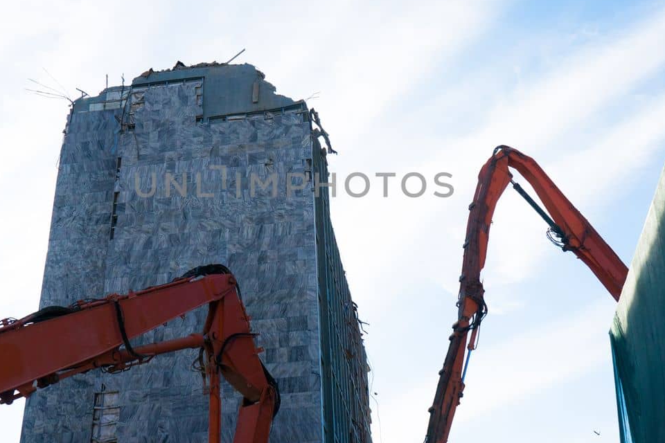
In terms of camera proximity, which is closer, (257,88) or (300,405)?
(300,405)

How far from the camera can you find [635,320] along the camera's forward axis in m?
16.4

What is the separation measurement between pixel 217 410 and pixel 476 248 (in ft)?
32.6

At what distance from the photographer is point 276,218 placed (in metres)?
20.9

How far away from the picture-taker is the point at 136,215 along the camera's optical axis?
21.5m

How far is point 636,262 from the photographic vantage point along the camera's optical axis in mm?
16043

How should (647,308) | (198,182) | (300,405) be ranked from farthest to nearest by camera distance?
(198,182) → (300,405) → (647,308)

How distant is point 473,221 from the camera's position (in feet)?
65.8

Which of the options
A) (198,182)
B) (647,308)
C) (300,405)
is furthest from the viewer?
(198,182)

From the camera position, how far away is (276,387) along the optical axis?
13.4 meters

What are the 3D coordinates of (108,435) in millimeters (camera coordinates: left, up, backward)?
(5083, -4831, -18946)

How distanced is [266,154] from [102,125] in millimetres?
5057

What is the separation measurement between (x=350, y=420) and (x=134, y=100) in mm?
10981

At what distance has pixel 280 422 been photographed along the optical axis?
18273 millimetres

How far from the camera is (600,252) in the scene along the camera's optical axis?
1936 cm

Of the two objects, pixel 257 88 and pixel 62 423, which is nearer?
pixel 62 423

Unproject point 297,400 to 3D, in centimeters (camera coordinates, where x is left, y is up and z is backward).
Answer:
(78, -392, -1854)

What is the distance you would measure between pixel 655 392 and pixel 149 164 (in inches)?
533

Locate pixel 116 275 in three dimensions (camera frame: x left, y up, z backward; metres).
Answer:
(5.43, -1.36, -20.78)

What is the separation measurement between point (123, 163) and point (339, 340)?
7809mm

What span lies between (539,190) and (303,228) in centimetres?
574

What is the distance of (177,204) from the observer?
847 inches
